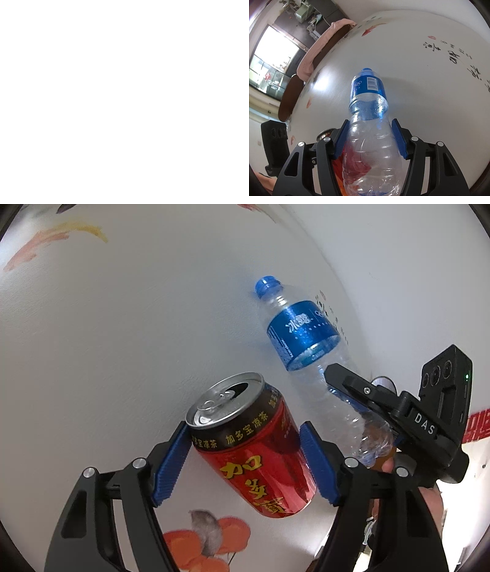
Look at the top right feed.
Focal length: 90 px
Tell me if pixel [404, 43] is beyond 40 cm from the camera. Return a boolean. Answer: false
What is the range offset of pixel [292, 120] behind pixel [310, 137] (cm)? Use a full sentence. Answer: The distance from the camera to pixel [292, 120] exceeds that to pixel [310, 137] by 15.5 cm.
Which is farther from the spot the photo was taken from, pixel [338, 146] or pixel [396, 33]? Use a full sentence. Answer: Between pixel [338, 146] and pixel [396, 33], the greater distance from the camera belongs to pixel [396, 33].
